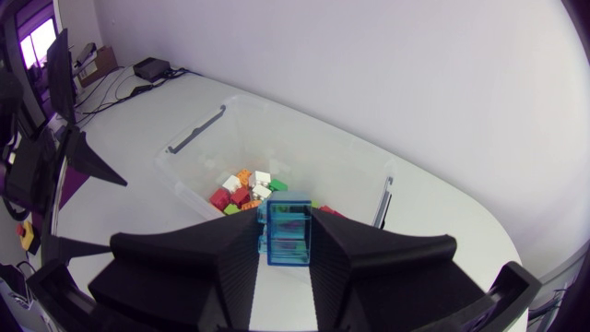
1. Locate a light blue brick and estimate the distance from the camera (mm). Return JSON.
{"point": [288, 233], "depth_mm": 89}
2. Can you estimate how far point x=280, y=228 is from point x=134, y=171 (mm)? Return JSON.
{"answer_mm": 522}
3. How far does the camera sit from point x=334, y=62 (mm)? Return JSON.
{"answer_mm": 463}
